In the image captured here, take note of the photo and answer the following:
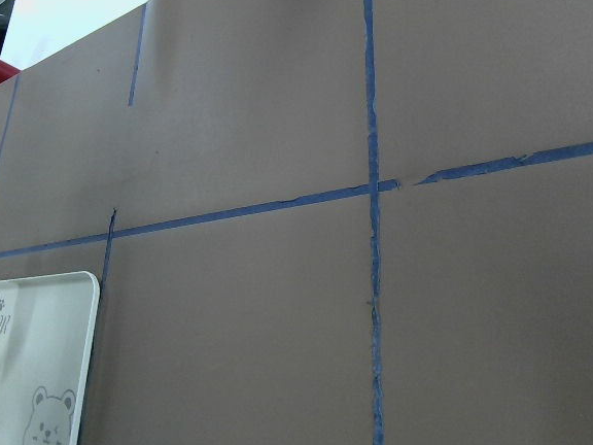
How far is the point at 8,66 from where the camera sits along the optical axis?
1152 mm

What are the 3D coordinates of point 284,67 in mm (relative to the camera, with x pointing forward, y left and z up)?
(564, 14, 185)

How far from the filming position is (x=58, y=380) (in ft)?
2.104

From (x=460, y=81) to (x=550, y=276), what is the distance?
19.0 centimetres

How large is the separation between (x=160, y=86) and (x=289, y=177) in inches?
11.97

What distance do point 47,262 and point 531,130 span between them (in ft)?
2.259

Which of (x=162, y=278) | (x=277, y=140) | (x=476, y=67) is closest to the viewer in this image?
(x=476, y=67)

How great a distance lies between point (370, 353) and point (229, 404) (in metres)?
0.163

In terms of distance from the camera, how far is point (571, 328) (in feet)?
1.123

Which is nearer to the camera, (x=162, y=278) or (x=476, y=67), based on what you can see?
(x=476, y=67)

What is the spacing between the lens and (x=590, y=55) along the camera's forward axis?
1.250 feet

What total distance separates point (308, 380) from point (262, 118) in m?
0.299

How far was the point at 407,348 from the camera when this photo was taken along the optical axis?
0.401m

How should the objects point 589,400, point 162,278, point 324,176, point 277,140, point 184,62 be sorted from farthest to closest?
point 184,62
point 162,278
point 277,140
point 324,176
point 589,400

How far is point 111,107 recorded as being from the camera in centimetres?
75.2

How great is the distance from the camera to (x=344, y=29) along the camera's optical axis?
1.730 feet

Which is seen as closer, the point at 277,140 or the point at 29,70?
the point at 277,140

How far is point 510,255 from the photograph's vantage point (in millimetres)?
376

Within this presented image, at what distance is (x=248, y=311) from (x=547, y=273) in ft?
0.922

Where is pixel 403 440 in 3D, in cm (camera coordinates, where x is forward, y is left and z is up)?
(38.4, -8.5, -17.4)

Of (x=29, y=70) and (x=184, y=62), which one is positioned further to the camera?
(x=29, y=70)

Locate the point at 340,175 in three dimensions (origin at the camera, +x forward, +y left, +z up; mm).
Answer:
(481, -44, 47)

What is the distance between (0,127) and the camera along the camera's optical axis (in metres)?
0.966
